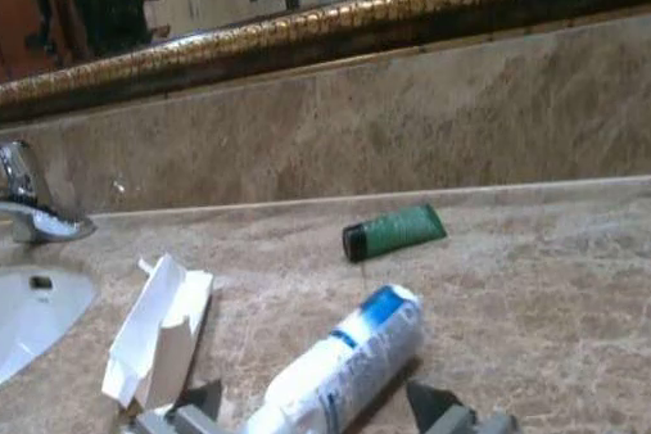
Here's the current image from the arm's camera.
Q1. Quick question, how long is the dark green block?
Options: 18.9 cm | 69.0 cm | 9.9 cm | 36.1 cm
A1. 9.9 cm

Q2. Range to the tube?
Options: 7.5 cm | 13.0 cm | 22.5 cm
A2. 22.5 cm

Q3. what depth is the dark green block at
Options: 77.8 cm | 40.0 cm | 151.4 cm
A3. 40.0 cm

